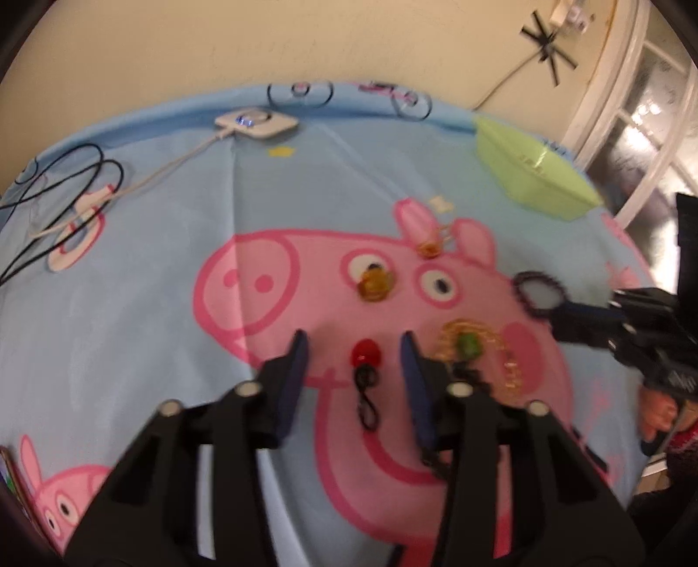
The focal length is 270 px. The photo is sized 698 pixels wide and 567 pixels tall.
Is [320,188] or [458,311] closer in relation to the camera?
[458,311]

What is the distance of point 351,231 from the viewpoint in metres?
0.178

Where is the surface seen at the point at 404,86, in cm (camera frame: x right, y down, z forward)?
(7.6, -28.0, 31.8)

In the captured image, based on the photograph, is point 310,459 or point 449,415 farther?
point 310,459

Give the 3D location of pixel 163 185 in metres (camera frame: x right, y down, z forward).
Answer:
(-0.158, -0.077, 0.176)

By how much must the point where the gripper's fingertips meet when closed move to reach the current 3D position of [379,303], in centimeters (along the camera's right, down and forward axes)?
(1.5, -2.0, 1.7)

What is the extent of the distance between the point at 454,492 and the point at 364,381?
77 millimetres

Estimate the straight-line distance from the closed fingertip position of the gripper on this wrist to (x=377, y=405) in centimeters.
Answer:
3.1

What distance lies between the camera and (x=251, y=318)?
0.423ft

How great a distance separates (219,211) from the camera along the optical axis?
168mm

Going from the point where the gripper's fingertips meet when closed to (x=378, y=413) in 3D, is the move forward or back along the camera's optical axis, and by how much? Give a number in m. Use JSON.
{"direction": "back", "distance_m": 0.018}

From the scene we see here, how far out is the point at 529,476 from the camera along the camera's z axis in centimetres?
4.3

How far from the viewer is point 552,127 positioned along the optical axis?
1.481 ft

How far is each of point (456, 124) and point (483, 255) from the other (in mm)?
284

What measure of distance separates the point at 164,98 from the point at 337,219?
0.294 meters

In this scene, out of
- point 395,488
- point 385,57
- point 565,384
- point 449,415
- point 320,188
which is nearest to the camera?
point 449,415

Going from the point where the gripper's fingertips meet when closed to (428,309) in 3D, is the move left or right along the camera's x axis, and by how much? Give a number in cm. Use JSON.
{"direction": "right", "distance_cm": 4.4}

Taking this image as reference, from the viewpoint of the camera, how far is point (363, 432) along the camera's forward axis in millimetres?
106

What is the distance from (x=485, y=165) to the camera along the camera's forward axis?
11.81 inches

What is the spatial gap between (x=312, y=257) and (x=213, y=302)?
0.208 feet

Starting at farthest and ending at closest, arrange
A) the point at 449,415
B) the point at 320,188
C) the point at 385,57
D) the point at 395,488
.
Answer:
the point at 385,57 → the point at 320,188 → the point at 395,488 → the point at 449,415

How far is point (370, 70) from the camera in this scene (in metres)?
0.292

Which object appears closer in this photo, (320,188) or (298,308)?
(298,308)

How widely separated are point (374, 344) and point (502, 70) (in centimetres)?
51.5

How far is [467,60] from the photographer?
29.8 centimetres

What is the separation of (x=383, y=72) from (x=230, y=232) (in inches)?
12.62

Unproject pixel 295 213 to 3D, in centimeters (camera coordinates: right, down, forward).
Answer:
(-3.9, -4.4, 17.9)
